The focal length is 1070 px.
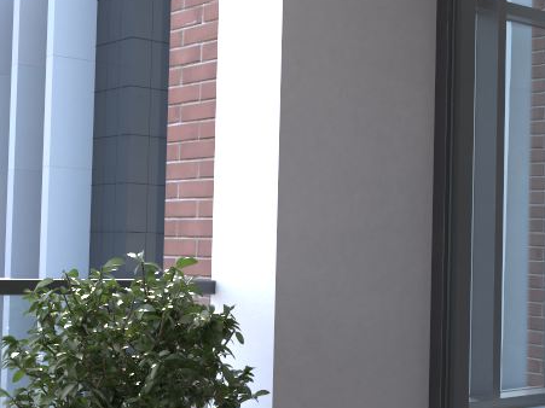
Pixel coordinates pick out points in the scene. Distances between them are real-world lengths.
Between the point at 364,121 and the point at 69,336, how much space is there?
1516 millimetres

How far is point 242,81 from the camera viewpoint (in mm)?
3771

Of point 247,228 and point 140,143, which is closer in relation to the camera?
point 247,228

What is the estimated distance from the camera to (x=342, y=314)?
3788 mm

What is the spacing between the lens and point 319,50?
374cm

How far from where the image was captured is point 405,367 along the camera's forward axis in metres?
4.00

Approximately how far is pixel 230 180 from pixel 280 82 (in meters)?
0.41

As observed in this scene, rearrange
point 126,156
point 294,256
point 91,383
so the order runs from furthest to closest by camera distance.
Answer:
point 126,156 > point 294,256 > point 91,383

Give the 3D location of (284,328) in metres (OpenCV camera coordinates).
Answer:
(0.04, 0.42, 3.61)

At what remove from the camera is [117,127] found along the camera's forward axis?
64352 millimetres

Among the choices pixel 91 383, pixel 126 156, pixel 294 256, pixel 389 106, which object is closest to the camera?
pixel 91 383

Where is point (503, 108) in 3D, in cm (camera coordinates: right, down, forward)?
(84, -35, 392)

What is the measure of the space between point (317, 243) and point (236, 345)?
46 cm

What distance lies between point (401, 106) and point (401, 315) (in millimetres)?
777

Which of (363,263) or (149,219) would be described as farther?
(149,219)

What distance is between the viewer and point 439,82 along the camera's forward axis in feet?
13.5

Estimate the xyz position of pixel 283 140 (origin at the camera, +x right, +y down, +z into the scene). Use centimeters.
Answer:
(4, -21, 362)

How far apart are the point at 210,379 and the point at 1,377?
0.83 metres

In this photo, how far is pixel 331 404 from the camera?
375 cm

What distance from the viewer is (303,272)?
3671 millimetres

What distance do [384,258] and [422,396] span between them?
56cm

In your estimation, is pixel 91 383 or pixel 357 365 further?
pixel 357 365

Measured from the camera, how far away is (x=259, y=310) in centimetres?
364
